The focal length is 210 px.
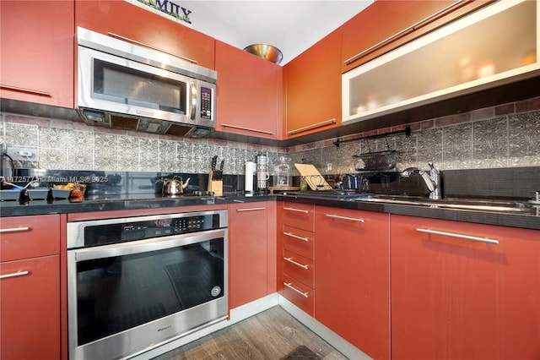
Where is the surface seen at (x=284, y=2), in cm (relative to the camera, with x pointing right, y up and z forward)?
(12, 142, 171)

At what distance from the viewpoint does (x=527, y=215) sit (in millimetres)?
658

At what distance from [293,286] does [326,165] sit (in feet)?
3.58

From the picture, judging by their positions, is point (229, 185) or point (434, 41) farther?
point (229, 185)

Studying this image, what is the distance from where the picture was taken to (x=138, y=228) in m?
1.12

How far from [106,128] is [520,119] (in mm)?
2489

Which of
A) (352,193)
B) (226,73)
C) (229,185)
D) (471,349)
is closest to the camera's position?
(471,349)

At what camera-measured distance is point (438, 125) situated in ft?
4.44

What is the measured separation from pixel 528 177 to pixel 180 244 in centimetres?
183

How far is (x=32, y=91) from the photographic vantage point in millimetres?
1106

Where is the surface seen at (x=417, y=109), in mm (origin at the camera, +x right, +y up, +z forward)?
(845, 405, 1227)

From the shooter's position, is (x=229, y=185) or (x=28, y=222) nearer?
(x=28, y=222)

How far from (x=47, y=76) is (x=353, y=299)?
6.65ft

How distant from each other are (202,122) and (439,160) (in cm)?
160

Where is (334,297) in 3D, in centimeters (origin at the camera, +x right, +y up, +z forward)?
(38, -69, 126)

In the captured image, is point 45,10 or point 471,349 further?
point 45,10

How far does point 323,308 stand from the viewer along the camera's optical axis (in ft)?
4.35

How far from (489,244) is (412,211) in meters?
0.25

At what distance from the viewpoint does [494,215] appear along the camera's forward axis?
0.71m

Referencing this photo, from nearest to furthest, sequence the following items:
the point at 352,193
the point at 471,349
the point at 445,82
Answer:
the point at 471,349, the point at 445,82, the point at 352,193

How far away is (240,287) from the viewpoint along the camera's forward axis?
1.50m

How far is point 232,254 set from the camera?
1.46 meters

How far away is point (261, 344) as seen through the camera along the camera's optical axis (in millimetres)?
1317
